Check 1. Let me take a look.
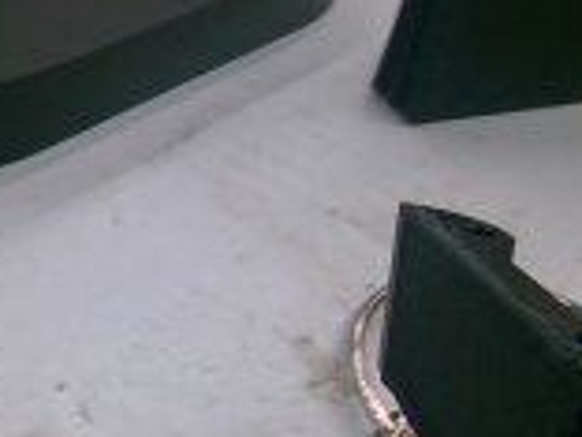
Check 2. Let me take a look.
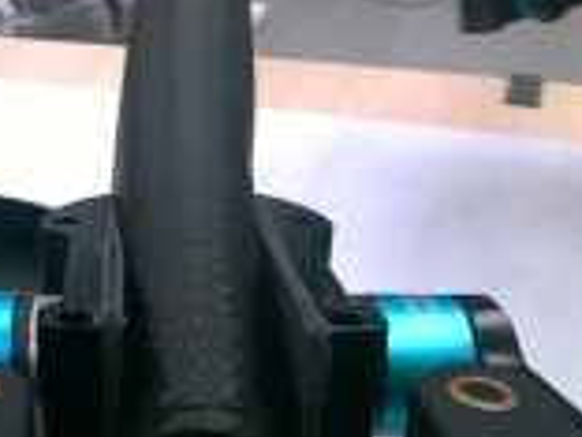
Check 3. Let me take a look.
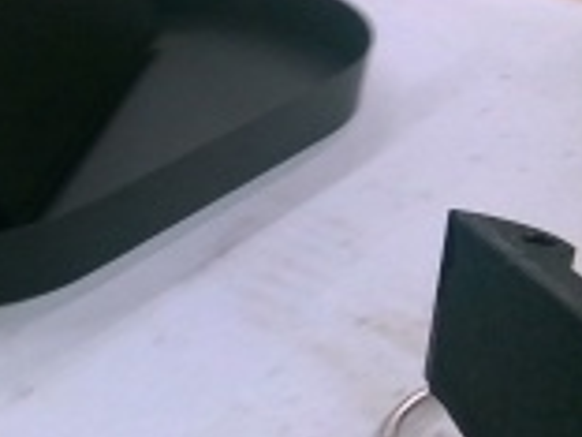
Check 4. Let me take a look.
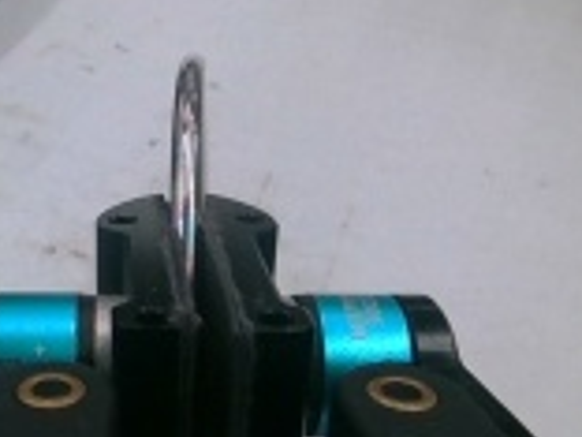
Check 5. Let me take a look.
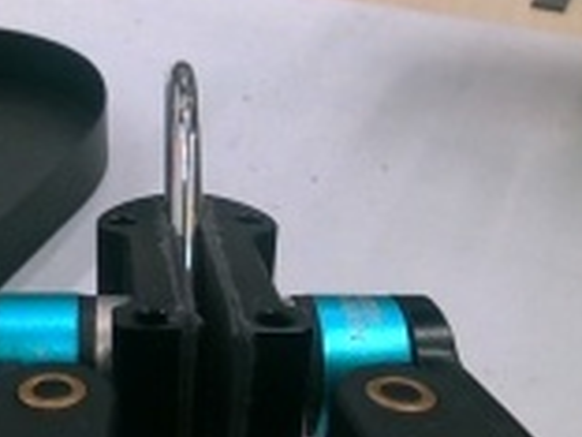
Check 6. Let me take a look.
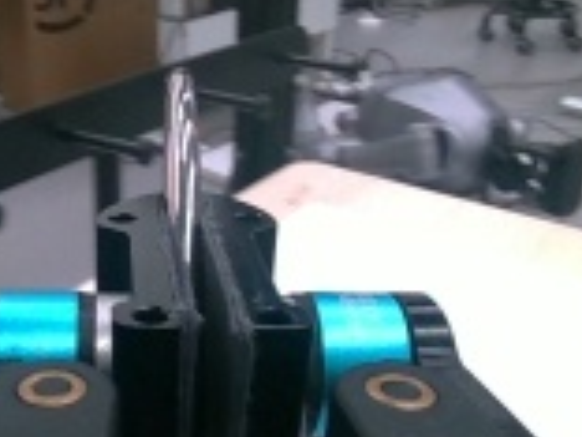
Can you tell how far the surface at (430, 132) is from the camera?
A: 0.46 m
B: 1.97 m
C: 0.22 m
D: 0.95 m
B
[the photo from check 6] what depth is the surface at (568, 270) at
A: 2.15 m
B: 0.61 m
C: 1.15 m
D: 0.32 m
B
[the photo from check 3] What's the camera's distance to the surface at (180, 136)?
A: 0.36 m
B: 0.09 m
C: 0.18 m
A
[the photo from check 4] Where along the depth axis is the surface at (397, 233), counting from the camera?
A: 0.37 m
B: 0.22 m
B
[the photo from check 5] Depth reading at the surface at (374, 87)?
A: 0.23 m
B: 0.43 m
B
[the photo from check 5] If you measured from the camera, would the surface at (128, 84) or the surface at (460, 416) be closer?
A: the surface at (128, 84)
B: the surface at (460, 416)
B
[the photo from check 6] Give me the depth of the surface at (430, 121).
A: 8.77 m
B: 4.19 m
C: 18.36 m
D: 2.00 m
D
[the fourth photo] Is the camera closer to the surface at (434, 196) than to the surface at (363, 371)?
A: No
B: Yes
A
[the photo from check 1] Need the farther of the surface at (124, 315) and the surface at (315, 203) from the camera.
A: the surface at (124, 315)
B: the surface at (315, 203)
B
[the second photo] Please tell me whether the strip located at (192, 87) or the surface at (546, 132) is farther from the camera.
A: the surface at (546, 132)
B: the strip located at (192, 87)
A
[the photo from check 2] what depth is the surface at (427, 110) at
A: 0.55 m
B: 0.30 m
A
